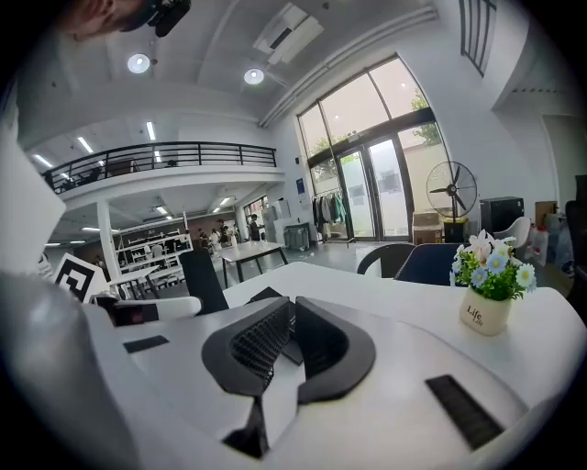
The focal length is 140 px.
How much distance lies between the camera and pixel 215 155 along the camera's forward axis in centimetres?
354.6

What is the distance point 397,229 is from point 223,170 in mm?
4718

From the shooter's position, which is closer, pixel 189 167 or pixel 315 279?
pixel 315 279

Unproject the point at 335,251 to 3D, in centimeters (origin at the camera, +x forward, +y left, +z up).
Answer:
(324.6, -99.7, -53.1)

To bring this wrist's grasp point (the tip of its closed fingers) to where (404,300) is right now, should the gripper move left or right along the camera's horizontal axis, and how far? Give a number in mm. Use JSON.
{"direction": "right", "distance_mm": 321}

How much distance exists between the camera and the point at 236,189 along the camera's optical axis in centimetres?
498.7

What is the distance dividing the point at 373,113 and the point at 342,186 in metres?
2.037

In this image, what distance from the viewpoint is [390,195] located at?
277.4cm

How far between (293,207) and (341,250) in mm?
2224

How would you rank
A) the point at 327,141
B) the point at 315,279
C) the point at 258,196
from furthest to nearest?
1. the point at 258,196
2. the point at 327,141
3. the point at 315,279

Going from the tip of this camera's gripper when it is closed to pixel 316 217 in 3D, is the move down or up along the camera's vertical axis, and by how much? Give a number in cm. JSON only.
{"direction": "up", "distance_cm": 40.8}

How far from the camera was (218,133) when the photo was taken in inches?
144.19

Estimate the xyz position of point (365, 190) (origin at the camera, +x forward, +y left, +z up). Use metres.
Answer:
(3.160, -1.781, 0.986)

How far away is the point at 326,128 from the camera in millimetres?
3426

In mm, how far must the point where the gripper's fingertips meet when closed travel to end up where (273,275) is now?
636

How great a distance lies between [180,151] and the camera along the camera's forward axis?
2959mm

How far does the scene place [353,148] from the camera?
10.056 feet

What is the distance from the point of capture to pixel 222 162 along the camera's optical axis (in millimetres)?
3715

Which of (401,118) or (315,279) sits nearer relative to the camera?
(315,279)

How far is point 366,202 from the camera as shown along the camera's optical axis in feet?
10.551

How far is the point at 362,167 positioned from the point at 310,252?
2.557m

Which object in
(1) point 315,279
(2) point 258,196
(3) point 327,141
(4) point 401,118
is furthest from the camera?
(2) point 258,196

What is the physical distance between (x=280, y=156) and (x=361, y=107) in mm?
3072

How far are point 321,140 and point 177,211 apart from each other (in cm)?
648.1

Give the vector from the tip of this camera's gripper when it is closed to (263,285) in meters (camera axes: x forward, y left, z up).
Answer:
(0.501, 0.133, -0.206)

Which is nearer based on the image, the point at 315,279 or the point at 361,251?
the point at 315,279

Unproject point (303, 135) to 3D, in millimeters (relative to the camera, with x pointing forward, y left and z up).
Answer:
(4097, -305, 3160)
